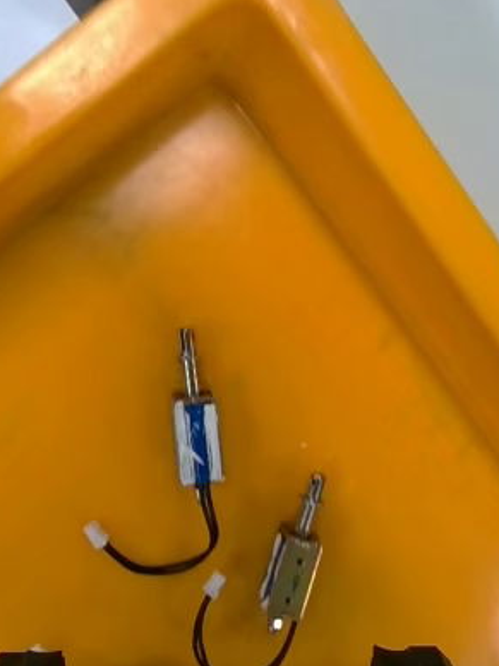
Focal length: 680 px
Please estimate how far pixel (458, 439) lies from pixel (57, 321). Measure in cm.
15.4
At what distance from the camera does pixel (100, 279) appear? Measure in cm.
23.0
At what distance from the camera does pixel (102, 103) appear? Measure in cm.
16.5
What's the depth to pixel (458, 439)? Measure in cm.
25.6
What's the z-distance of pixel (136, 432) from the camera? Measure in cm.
23.8
